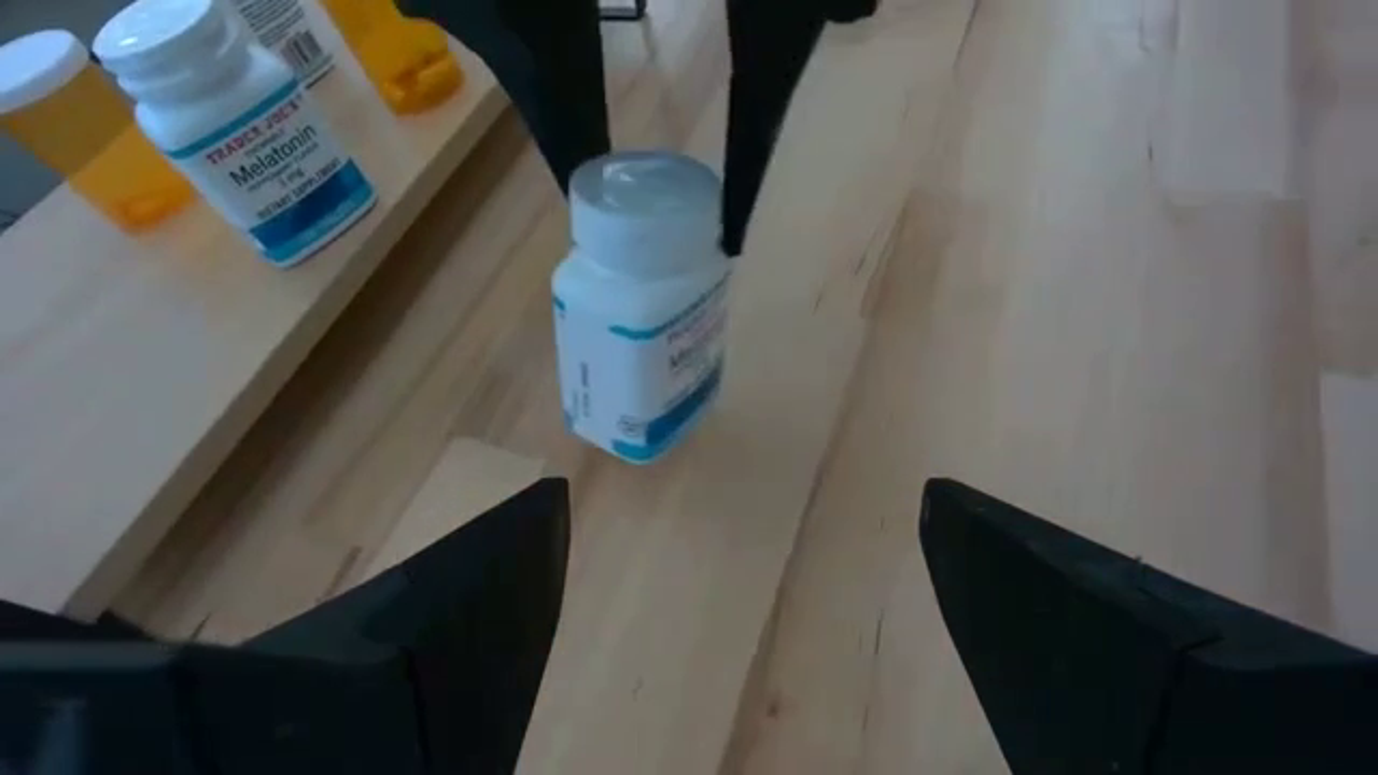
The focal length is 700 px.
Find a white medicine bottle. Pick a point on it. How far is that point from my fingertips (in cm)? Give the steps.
Where the fingertips would meet: pixel (758, 516), depth ≈ 11.0 cm
White medicine bottle: pixel (642, 304), depth ≈ 18.0 cm
Forward = object depth - fingertip depth = 18.0 - 11.0 = 7.0 cm
Right of the fingertips ≈ -2.3 cm
Down from the fingertips ≈ -4.2 cm
Total distance = sqrt(forward^2 + right^2 + down^2) = sqrt(7.0^2 + (-2.3)^2 + (-4.2)^2) = 8.5 cm
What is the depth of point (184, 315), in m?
0.265
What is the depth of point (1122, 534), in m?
0.205
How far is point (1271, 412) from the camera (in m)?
0.218
